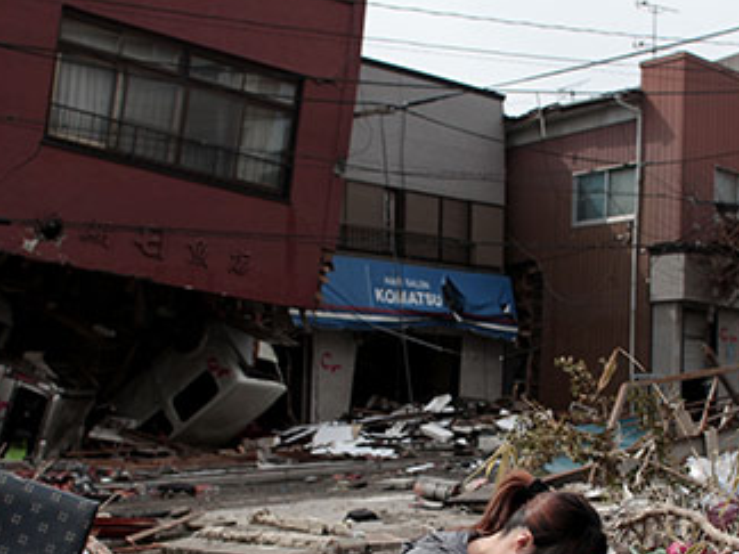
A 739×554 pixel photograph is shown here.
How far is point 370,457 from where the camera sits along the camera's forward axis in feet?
52.8

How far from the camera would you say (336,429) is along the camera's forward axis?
17464 mm

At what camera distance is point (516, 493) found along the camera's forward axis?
2.91m

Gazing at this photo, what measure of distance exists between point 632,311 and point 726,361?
261cm

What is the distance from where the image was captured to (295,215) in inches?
663

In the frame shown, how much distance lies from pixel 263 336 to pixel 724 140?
1083 cm

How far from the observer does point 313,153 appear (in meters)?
17.0

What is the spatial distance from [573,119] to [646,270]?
3.77 metres

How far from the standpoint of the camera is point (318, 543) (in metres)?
6.68

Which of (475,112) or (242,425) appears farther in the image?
(475,112)

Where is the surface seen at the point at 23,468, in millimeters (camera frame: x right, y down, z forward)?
(-3897, 2197, 12292)

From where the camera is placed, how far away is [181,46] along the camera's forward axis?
15.8m

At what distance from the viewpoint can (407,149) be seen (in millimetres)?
21706

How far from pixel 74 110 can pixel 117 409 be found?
15.6 ft

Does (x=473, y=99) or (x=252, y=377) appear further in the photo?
(x=473, y=99)

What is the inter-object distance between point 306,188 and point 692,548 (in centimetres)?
1212

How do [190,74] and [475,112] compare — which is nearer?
[190,74]

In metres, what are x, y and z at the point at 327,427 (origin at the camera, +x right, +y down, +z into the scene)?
(-0.69, 2.53, 17.64)

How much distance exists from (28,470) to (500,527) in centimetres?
1015

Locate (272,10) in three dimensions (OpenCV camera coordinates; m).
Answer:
(-1.41, -3.99, 16.64)

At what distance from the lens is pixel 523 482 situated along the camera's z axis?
2920 mm
